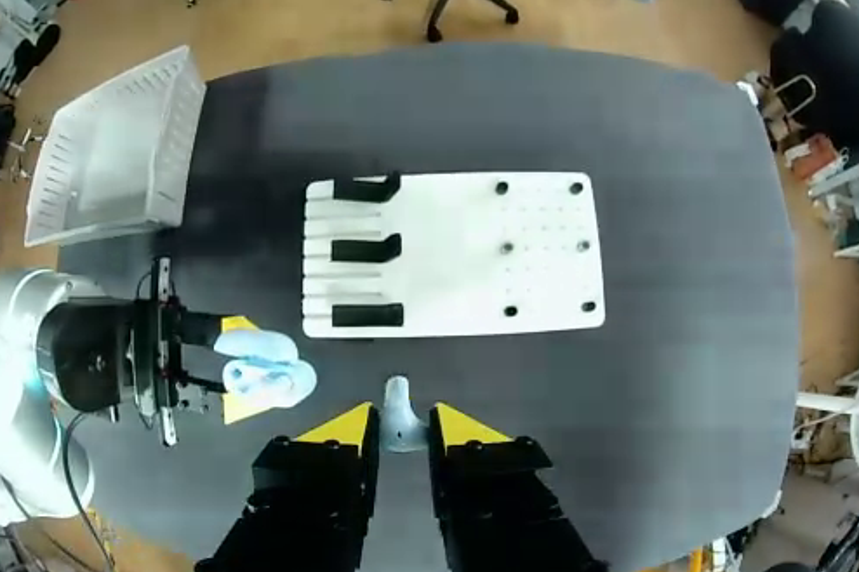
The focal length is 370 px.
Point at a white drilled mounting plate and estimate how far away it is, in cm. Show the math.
Position in the image: (458, 287)
Endpoints: (449, 174), (454, 333)
Span in pixels = sqrt((454 - 449)^2 + (333 - 174)^2) = 159 px
Physical span ≈ 15.7 cm
Depth = focal length * physical span / span in pixels = 370 * 15.7 / 159 = 36.5 cm
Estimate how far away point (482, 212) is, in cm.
35.2
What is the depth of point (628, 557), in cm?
29.4
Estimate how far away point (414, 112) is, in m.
0.38
